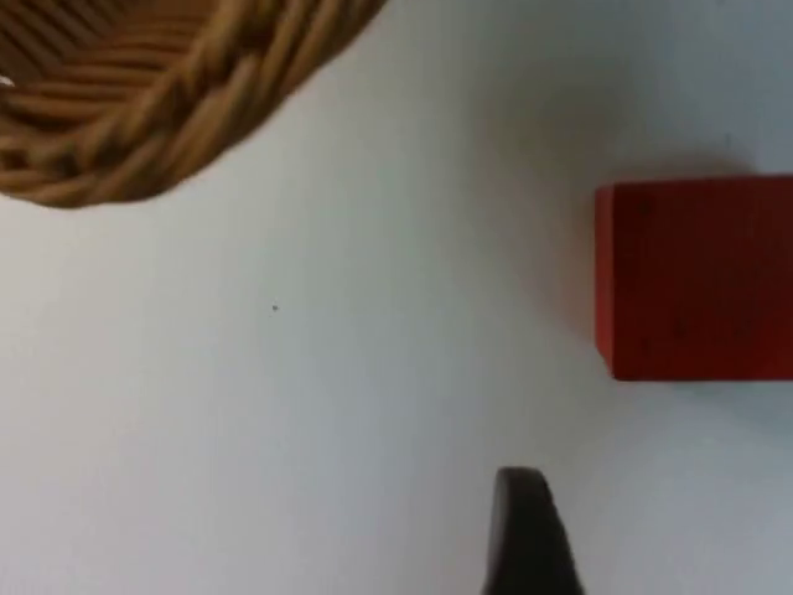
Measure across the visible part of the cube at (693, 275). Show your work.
Real size ≈ 4.7 cm
Edge pixels: (693, 179), (693, 379)
Size in the image = 379 - 179 = 200 px
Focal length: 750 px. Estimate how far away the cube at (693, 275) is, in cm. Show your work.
Depth = focal length · real size / size in the image = 750 · 4.7 / 200 = 17.6 cm
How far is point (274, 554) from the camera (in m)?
0.26
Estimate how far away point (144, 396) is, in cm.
25.9
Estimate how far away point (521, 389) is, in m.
0.24
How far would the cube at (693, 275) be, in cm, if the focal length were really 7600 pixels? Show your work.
Depth = focal length · real size / size in the image = 7600 · 4.7 / 200 = 178.6 cm
